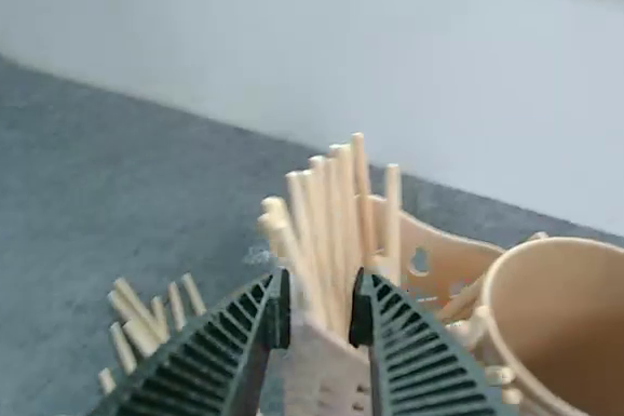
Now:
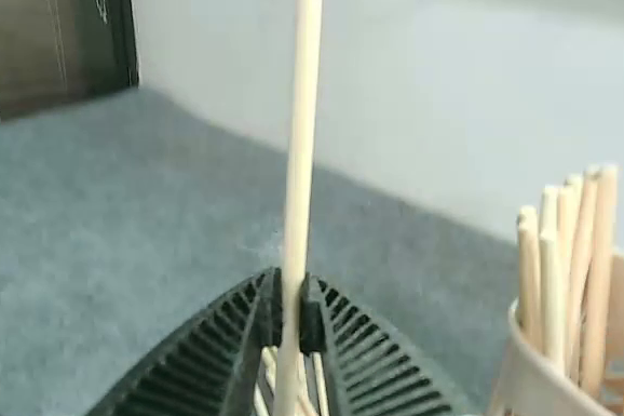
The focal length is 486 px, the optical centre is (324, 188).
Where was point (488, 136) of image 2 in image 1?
[314, 60]
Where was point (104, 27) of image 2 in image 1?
out of view
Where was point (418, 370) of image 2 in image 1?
on the gripper
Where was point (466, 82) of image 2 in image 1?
[286, 8]
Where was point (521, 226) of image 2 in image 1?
[264, 218]
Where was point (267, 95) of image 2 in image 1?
[86, 28]
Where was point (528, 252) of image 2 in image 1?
[271, 237]
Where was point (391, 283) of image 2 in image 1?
[239, 215]
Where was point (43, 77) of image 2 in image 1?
out of view
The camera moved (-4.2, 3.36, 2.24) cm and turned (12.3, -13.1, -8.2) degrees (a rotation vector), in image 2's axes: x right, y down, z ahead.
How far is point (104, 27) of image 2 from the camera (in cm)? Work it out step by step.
In image 1: out of view, so can't triangulate
Depth by eye ≈ 70.7 cm
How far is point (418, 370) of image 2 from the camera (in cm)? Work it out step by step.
In image 1: it moves with the camera, so can't triangulate
Depth by eye ≈ 9.1 cm
